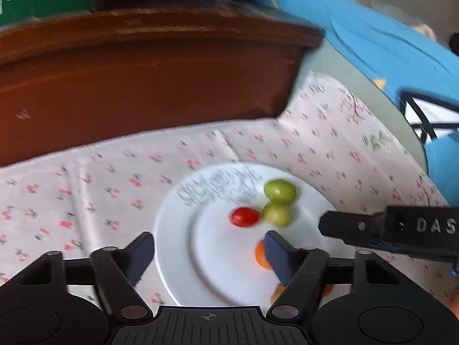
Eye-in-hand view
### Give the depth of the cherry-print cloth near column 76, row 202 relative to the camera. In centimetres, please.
About 24.3 cm.

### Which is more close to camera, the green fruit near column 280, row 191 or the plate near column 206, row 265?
The plate.

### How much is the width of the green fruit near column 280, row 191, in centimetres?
About 2.6 cm.

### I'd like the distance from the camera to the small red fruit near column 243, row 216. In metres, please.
About 0.246 m.

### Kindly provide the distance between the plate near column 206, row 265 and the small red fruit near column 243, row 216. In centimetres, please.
About 5.9 cm.

